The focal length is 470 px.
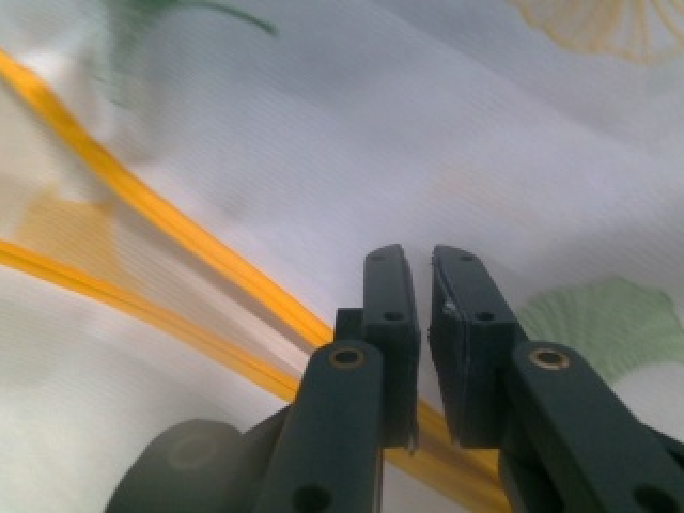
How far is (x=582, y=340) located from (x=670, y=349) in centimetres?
1.9

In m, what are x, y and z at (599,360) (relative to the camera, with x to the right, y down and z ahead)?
(0.061, 0.024, 0.105)

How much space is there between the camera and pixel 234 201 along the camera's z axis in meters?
0.146

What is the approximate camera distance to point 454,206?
122 mm

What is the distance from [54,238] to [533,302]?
16.3 cm

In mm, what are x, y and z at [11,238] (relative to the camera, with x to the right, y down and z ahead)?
(-119, -7, 177)

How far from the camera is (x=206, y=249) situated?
0.483 feet

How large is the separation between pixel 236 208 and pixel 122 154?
0.052 meters

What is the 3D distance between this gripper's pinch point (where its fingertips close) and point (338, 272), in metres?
0.028

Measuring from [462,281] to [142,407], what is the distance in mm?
111

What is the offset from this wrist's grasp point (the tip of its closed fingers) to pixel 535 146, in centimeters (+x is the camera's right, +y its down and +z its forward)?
(3.2, -3.5, 0.4)

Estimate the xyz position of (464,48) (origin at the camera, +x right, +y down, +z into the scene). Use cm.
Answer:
(3.4, -5.7, 12.5)

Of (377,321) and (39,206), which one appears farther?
(39,206)

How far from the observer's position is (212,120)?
0.502 feet

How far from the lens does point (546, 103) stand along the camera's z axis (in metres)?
0.118

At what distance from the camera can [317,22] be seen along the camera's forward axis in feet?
0.465

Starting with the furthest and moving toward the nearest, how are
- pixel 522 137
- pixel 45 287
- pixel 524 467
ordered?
pixel 45 287, pixel 522 137, pixel 524 467

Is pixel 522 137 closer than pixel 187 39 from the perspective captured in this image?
Yes

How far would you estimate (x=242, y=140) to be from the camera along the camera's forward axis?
0.147 meters

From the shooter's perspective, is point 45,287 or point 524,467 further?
point 45,287

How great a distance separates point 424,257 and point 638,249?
0.168ft

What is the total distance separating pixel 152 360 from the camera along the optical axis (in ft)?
0.487

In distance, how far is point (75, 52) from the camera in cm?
17.7

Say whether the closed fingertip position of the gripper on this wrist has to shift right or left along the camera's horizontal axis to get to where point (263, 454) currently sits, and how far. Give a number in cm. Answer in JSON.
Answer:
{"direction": "left", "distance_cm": 2.8}

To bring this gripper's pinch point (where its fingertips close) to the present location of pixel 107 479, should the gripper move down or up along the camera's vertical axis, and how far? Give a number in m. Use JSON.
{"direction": "down", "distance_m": 0.061}

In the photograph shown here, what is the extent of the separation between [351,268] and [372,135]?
0.039 metres

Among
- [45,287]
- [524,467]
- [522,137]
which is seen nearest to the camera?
[524,467]
